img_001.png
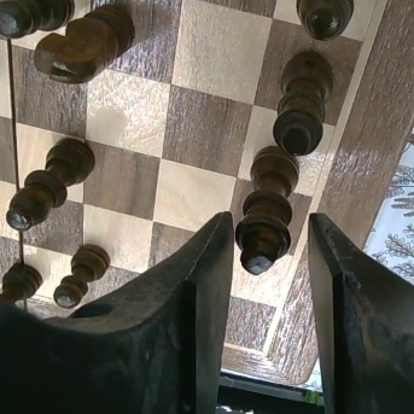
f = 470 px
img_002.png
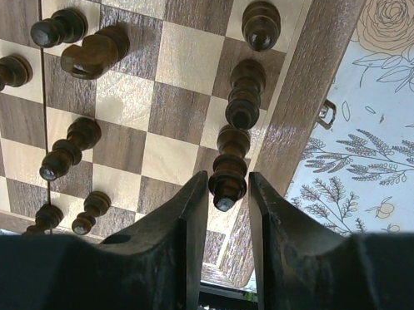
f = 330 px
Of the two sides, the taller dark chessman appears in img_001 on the left.
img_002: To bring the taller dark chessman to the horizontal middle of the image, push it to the right.
